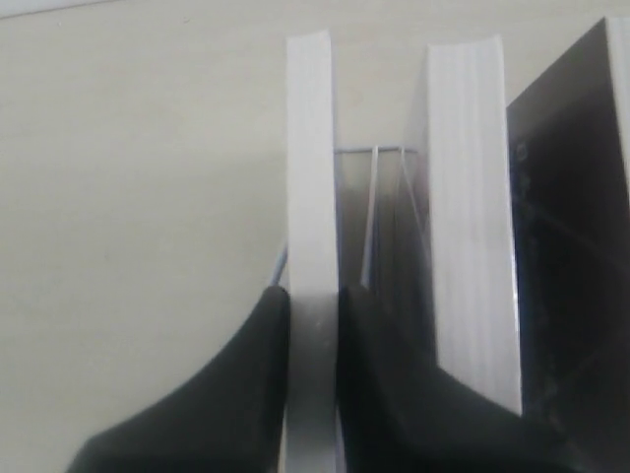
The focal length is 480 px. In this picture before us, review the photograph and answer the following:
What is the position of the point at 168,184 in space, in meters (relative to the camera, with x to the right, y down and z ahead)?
(-0.105, -0.022, 0.354)

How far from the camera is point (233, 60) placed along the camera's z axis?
361 millimetres

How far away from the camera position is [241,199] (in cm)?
34.4

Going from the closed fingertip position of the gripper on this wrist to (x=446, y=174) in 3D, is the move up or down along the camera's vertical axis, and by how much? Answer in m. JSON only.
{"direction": "up", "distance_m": 0.041}

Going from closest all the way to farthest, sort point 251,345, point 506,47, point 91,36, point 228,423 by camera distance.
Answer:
point 228,423, point 251,345, point 506,47, point 91,36

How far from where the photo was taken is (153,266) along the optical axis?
347mm

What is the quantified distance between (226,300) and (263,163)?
0.326 feet

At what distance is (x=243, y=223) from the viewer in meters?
0.341

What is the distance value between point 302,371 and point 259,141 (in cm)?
26.3

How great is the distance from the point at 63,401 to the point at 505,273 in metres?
0.344

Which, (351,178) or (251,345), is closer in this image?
(251,345)

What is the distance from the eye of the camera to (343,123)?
13.41 inches

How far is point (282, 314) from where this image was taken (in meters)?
0.100

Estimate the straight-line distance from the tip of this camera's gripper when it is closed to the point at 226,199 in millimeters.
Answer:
239

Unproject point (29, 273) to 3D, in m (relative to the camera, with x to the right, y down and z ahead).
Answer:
(-0.209, 0.043, 0.361)

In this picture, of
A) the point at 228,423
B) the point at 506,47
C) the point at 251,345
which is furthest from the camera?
the point at 506,47

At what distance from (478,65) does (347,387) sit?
0.076 meters

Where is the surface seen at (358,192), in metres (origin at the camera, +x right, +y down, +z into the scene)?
(0.032, -0.015, 0.335)

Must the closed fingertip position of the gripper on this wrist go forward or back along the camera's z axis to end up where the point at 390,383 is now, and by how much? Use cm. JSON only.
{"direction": "back", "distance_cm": 4.6}

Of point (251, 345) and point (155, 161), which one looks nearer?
point (251, 345)

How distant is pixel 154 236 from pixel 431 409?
0.313 metres

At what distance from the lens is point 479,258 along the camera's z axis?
10.3cm

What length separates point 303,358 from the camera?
103 millimetres

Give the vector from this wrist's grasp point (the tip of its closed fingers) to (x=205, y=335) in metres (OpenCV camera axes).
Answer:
(-0.076, 0.051, 0.214)

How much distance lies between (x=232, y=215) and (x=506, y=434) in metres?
0.297

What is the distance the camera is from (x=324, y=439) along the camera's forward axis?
99 millimetres

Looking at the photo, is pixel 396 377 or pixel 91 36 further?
pixel 91 36
